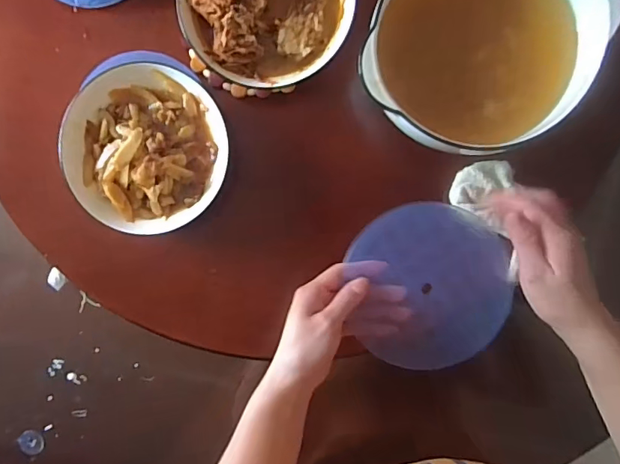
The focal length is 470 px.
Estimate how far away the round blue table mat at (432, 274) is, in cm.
43.0
